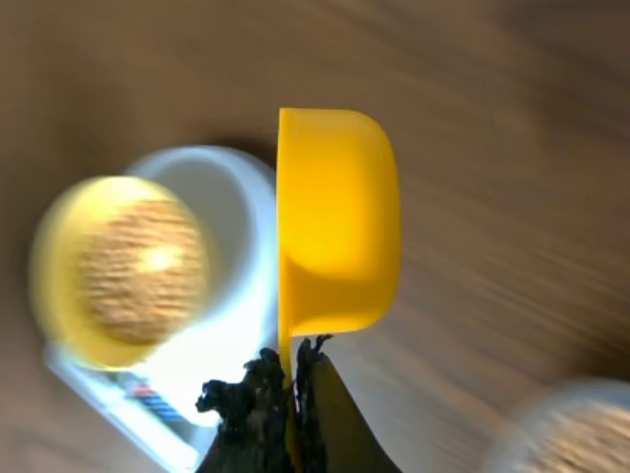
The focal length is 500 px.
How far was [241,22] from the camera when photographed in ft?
1.23

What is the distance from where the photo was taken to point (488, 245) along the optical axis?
0.32 metres

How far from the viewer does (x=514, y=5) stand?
0.32 m

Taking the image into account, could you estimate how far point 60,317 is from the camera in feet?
1.00

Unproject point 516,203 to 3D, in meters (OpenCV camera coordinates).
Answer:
(0.123, -0.021, 0.317)

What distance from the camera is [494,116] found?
323 millimetres

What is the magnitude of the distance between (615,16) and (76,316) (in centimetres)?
37.9

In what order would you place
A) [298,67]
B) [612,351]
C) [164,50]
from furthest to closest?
[164,50], [298,67], [612,351]

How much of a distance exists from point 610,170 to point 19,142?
18.12 inches

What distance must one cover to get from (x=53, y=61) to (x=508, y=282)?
1.351 ft

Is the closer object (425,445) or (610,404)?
(610,404)

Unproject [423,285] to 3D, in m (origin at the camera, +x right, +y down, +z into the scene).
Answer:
(0.069, 0.031, 0.329)

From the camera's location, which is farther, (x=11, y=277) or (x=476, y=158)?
(x=11, y=277)

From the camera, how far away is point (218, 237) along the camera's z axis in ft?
1.06

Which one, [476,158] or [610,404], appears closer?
[610,404]

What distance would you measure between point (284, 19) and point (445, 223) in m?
0.19

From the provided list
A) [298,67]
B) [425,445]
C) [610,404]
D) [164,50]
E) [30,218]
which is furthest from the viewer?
[30,218]

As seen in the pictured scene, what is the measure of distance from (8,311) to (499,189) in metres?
0.41

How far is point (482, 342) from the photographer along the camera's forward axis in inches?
12.53

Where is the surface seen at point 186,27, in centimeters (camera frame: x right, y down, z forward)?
(-10.3, -16.8, 38.9)

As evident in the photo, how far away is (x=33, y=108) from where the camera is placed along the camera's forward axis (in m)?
0.43

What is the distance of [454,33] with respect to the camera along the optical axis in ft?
1.09

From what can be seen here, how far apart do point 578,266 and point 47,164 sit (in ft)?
1.35
